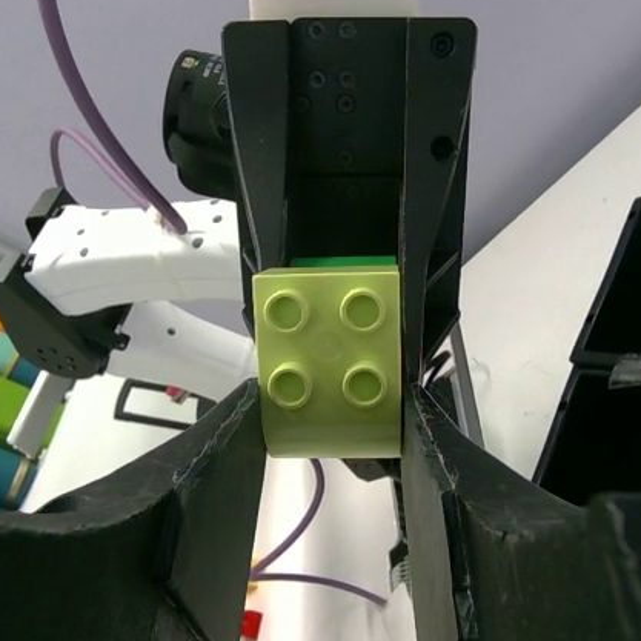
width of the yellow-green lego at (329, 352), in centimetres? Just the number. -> 3.1
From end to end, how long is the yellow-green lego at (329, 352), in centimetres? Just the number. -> 4.5
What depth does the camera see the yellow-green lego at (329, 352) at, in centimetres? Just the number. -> 13.3
